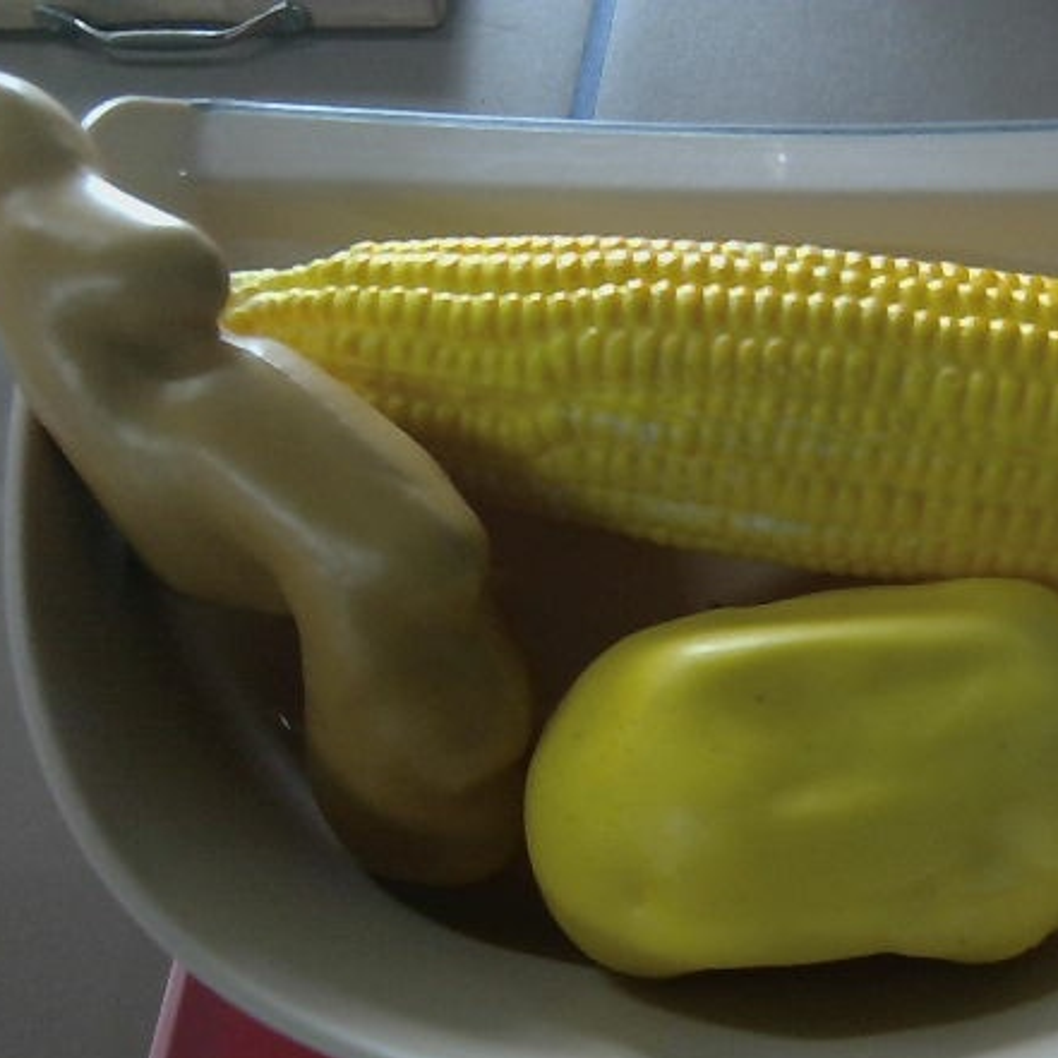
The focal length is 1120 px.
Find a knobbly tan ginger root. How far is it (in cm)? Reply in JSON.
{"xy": [260, 485], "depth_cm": 13.6}
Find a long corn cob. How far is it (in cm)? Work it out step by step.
Position in the image: (884, 418)
Opposite edges: (757, 555), (791, 247)
Apparent size = sqrt((791 - 757)^2 + (555 - 247)^2) = 310 px
Actual size: about 4.4 cm
Depth = focal length * actual size / apparent size = 1120 * 4.4 / 310 = 15.9 cm
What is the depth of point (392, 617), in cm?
13.9
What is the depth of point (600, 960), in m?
0.147
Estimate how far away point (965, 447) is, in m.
0.151
